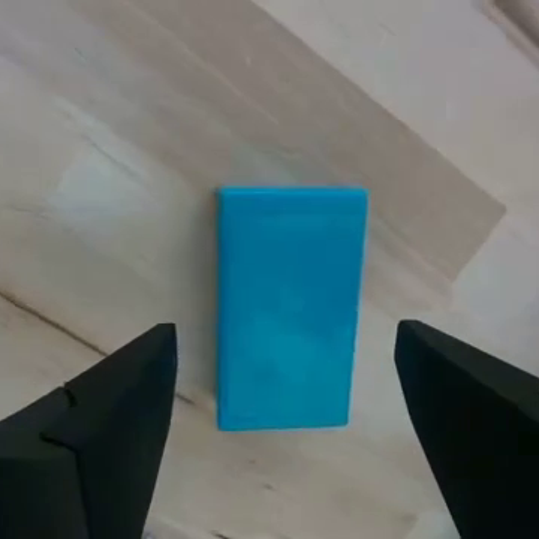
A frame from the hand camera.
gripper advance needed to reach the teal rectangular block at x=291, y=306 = 0.6 in.
